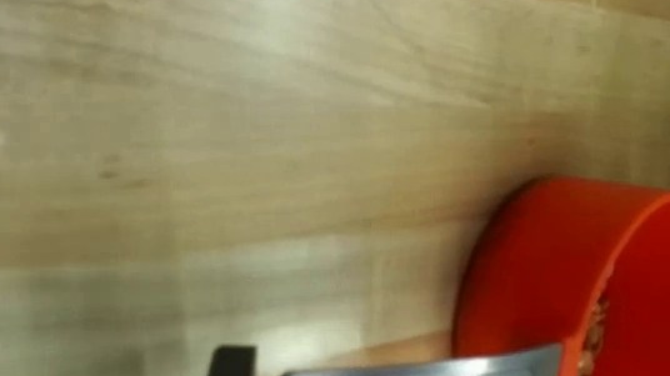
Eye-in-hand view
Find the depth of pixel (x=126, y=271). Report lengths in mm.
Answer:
152 mm
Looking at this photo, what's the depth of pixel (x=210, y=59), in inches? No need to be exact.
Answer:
6 in
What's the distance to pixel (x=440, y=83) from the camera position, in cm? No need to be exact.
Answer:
20 cm
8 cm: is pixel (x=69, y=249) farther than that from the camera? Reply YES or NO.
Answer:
YES
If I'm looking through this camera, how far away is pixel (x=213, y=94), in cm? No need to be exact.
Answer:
16 cm
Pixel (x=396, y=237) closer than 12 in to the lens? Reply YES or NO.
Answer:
YES
